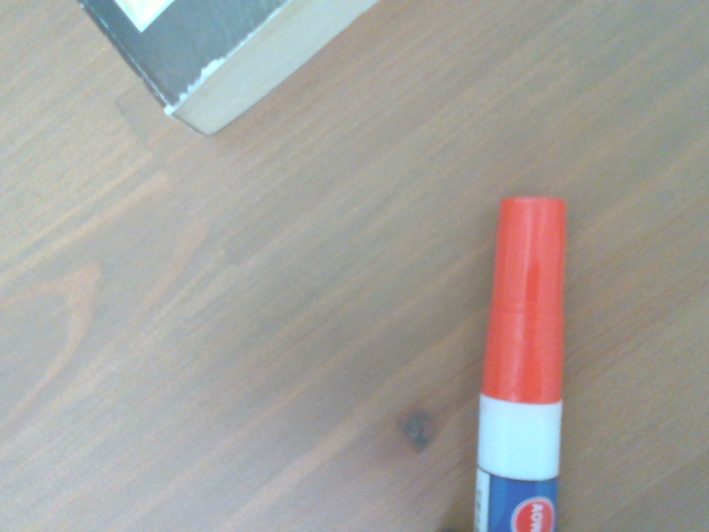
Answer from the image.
From the look of it, pixel <314, 265> is 5.7 in from the camera.
The real-world distance between pixel <584, 375> and the marker near <525, 367> is approximately 0.9 in.
The segment joining pixel <370, 416> and pixel <314, 265> has a length of 1.4 in.
